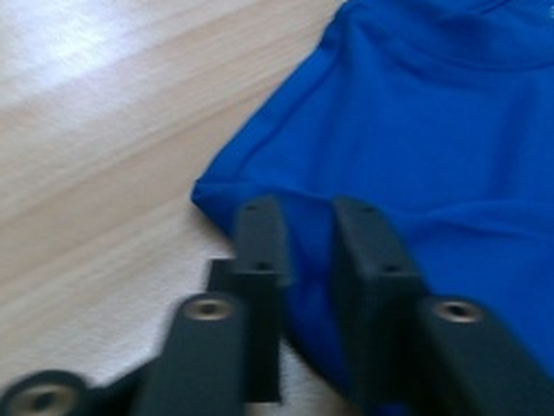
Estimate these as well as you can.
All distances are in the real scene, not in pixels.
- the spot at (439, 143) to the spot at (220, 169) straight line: 6.7 centimetres
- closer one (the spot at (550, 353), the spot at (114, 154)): the spot at (550, 353)
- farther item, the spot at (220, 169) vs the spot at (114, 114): the spot at (114, 114)
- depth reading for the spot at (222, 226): 10.8 centimetres
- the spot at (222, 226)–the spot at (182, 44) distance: 7.5 centimetres
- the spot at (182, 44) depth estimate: 15.4 centimetres
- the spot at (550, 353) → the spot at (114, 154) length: 11.2 centimetres
